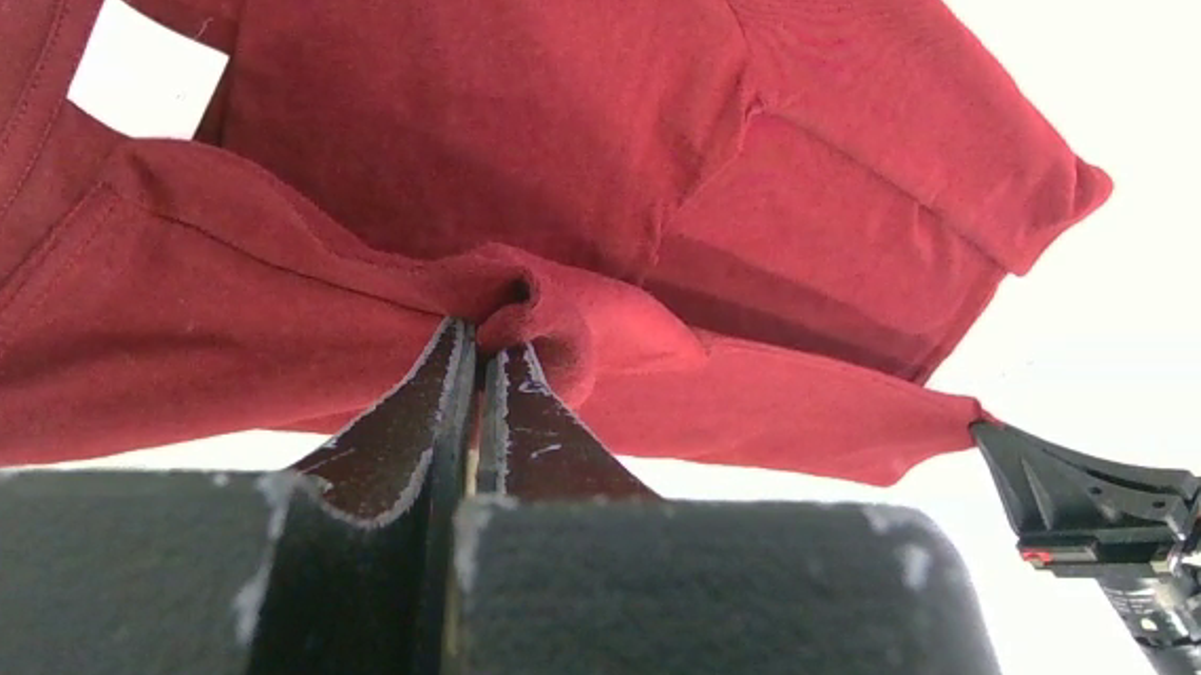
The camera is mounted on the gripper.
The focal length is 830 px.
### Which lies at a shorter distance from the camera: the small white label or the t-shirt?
the small white label

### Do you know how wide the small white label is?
0.033 m

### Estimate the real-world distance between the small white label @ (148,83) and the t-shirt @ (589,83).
0.145 m

